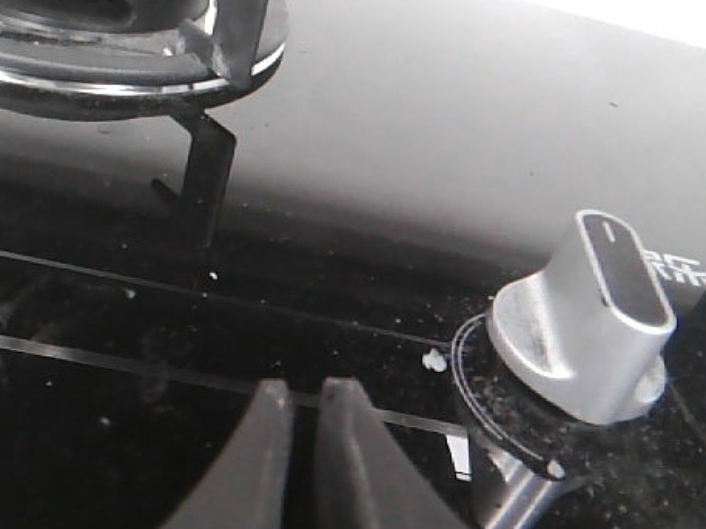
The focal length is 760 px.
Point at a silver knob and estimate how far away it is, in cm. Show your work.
Pixel: (581, 327)
Opposite edges: (534, 390), (651, 272)
Apparent size = √((651 - 534)² + (390 - 272)²) = 166 px
Actual size ≈ 3.7 cm
Depth = focal length · actual size / apparent size = 760 · 3.7 / 166 = 16.9 cm
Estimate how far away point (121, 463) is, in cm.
14.4
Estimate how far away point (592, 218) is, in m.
0.19
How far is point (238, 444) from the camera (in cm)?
8.7
